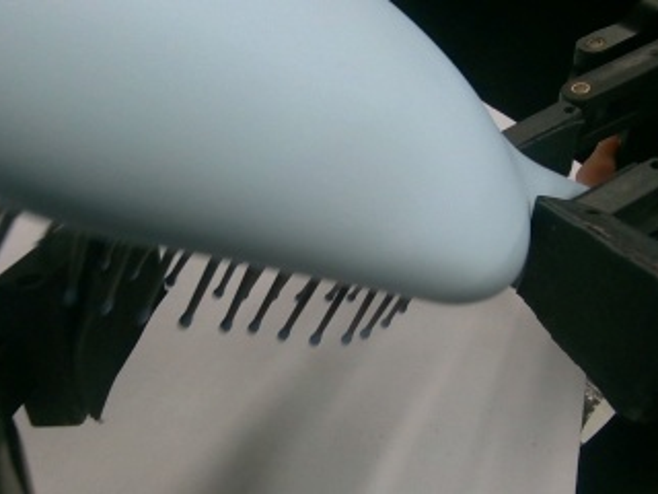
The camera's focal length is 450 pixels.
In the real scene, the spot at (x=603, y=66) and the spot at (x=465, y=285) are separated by 102 mm, point to point.
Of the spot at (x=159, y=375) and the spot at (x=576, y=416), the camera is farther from the spot at (x=576, y=416).
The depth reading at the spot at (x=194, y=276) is 178 mm.
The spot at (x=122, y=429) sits 131 mm from the camera.
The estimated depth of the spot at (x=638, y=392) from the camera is 65 mm.
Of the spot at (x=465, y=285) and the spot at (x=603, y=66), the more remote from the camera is the spot at (x=603, y=66).
